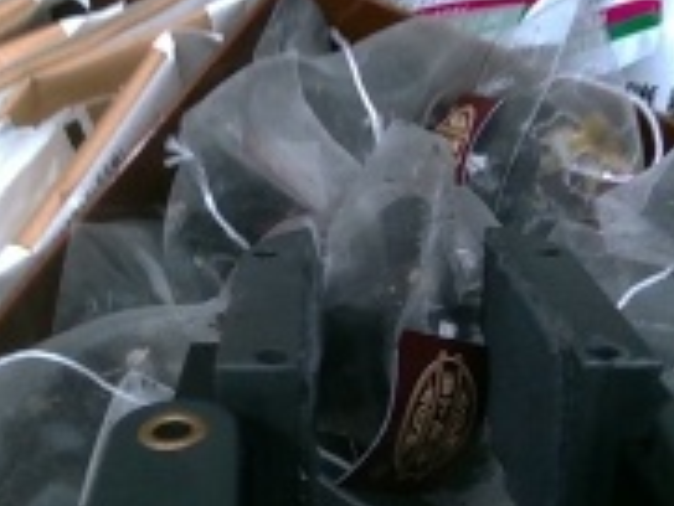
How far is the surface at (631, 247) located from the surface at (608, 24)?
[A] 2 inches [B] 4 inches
A

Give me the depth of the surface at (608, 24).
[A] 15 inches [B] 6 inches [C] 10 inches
B

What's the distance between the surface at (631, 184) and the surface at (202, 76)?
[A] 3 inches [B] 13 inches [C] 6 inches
A

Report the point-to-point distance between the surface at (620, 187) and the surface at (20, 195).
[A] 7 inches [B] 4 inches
B

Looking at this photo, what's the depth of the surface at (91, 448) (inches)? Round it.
4 inches.

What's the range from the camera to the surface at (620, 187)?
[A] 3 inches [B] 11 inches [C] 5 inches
C

